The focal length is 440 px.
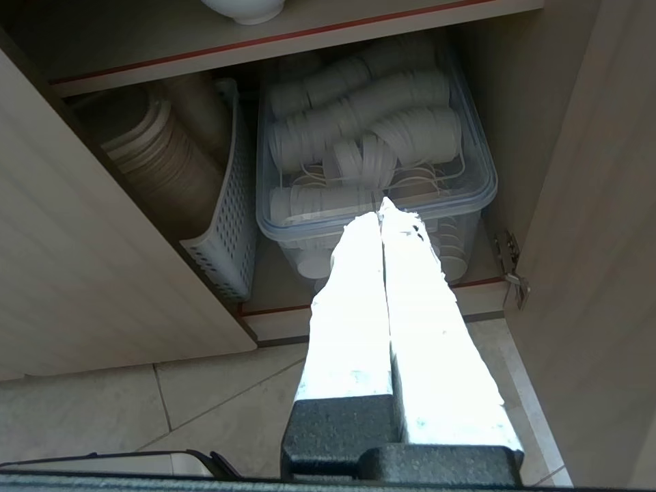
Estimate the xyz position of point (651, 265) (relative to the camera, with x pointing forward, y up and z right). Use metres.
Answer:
(0.297, -0.014, 0.226)

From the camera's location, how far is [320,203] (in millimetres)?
561

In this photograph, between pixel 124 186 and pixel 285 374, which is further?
pixel 285 374

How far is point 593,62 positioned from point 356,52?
48.8cm

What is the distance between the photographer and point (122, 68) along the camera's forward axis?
0.438m

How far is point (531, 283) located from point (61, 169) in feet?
1.690

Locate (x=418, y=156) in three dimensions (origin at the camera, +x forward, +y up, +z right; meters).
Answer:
(0.619, 0.127, 0.129)

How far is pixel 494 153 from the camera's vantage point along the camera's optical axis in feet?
1.919

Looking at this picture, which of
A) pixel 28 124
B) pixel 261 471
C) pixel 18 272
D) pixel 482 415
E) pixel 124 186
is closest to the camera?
pixel 482 415

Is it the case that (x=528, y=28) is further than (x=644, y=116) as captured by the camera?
Yes

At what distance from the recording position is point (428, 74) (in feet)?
2.160

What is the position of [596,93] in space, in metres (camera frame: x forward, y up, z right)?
(0.314, 0.112, 0.197)

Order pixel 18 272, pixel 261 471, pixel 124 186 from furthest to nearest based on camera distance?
pixel 261 471 → pixel 18 272 → pixel 124 186

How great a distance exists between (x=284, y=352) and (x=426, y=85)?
497 mm

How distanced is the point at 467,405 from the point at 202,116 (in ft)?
2.231

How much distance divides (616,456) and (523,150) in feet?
1.063

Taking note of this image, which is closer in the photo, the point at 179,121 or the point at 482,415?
the point at 482,415

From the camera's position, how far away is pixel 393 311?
0.091 meters

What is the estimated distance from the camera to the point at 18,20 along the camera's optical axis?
1.693 feet

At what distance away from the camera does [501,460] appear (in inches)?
2.41

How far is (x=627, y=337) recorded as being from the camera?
34.7 cm

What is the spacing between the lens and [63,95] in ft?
1.488

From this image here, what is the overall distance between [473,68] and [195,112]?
1.343 ft
